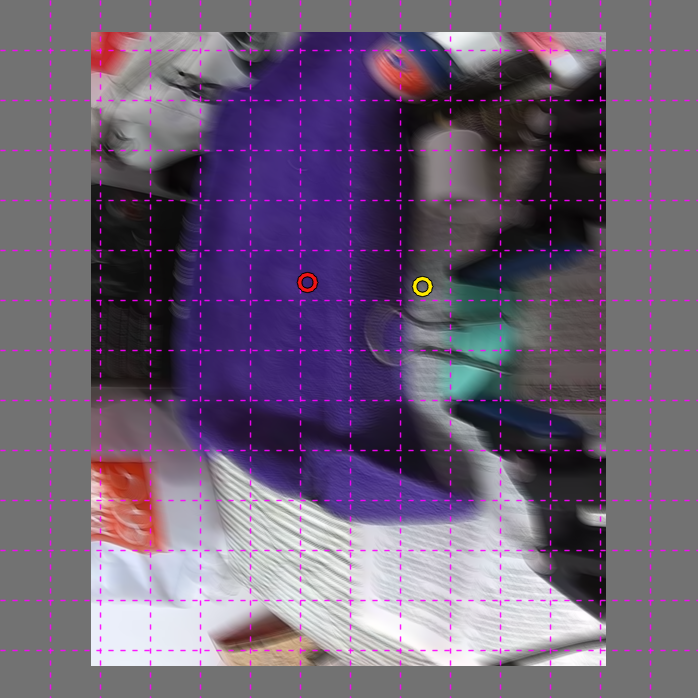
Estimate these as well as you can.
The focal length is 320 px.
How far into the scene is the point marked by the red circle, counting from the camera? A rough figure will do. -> approx. 0.18 m
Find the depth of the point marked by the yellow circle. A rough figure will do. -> approx. 0.13 m
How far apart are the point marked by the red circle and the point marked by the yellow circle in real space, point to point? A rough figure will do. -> approx. 0.07 m
